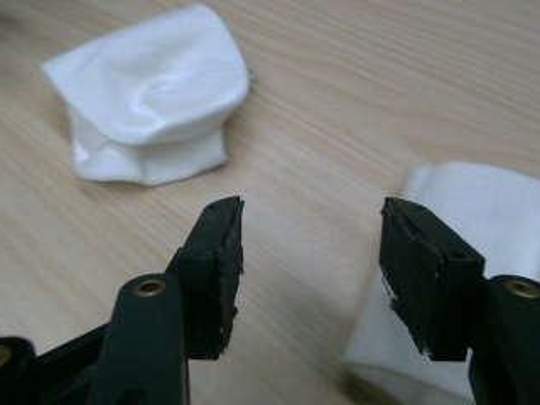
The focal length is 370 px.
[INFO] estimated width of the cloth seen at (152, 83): 8.4 cm
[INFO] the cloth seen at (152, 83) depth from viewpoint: 16.4 cm
